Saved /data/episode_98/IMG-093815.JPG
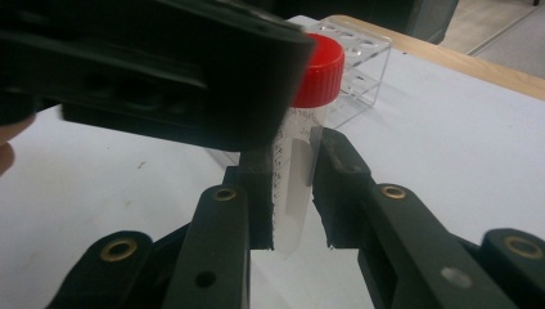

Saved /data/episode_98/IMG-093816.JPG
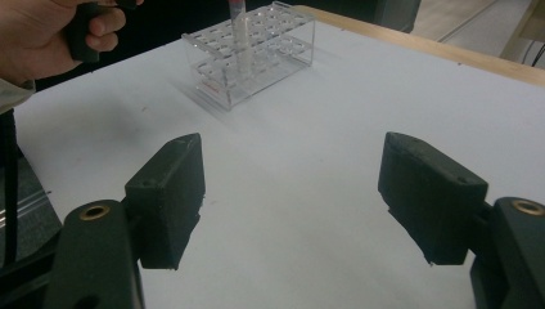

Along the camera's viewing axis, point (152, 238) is 2.8 in out.
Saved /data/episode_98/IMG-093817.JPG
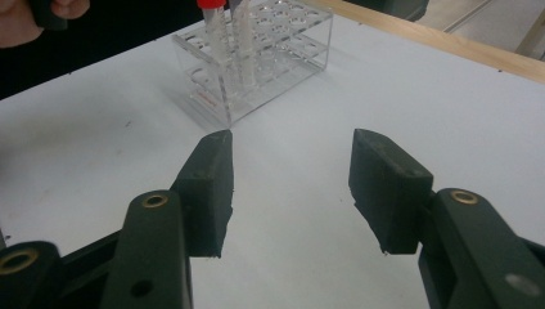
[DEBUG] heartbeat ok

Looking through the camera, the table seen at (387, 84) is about 13.0 in away.
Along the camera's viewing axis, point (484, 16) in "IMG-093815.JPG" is 88.7 in out.
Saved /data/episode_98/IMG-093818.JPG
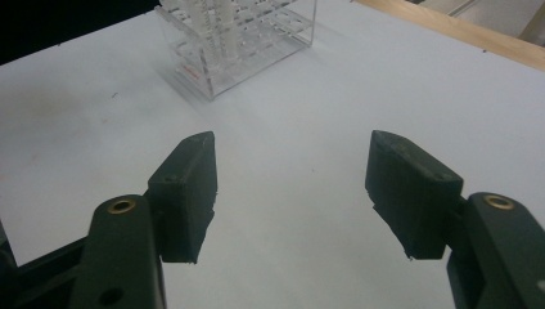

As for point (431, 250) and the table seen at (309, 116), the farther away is the table seen at (309, 116).
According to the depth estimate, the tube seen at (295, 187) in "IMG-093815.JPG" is 3.6 in from the camera.
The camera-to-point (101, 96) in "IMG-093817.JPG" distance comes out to 13.1 in.
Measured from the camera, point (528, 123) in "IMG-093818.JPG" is 10.5 in away.
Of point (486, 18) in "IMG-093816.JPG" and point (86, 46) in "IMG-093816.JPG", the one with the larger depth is point (486, 18) in "IMG-093816.JPG".
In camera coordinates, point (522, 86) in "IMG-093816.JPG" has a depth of 13.9 in.
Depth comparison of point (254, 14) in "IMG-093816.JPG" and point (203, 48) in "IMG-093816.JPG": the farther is point (254, 14) in "IMG-093816.JPG".
